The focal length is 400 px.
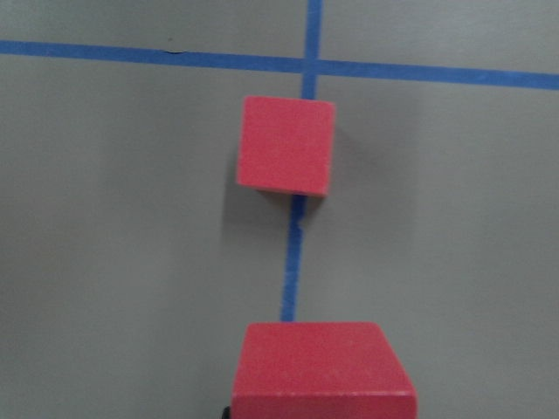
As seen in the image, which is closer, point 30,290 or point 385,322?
point 385,322

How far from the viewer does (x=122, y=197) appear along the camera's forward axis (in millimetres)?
260

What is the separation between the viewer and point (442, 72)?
0.239m

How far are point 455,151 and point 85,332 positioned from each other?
25.9 centimetres

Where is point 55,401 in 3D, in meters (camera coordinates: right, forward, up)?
(-0.148, 0.266, -0.128)

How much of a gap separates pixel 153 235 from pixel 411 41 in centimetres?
19.9

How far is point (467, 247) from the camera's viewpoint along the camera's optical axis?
237mm

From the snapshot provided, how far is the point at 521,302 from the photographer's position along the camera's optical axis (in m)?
0.234

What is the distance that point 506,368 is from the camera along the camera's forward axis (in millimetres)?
236

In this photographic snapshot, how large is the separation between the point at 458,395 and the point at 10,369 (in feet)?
0.948

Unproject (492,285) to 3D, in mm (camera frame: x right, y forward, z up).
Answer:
(125, 236, -46)

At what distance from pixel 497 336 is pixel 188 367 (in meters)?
0.189

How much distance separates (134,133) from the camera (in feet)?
0.850

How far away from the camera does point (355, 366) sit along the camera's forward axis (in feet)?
0.426

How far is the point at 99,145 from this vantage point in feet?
0.859

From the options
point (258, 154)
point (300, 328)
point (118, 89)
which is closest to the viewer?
point (300, 328)

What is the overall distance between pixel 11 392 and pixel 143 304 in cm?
11.2

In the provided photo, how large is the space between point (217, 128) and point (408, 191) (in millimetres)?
123

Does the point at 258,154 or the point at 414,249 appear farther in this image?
the point at 414,249

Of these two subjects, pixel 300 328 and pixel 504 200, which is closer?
pixel 300 328

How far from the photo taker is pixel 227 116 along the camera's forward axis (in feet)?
0.827

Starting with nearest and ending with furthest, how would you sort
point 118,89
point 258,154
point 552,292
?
point 258,154 < point 552,292 < point 118,89

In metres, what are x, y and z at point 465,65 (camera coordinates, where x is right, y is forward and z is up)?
(0.109, 0.237, 0.084)
